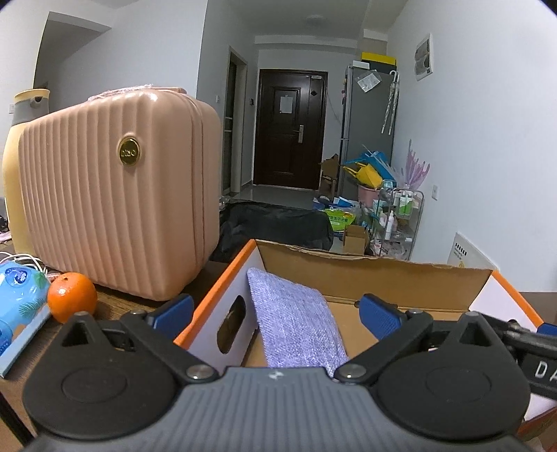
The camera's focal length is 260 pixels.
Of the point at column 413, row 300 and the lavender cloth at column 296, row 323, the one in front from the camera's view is the lavender cloth at column 296, row 323.
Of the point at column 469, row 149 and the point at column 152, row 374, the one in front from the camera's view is the point at column 152, row 374.
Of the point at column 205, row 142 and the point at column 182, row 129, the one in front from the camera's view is the point at column 182, row 129.
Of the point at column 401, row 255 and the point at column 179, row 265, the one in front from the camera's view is the point at column 179, row 265.
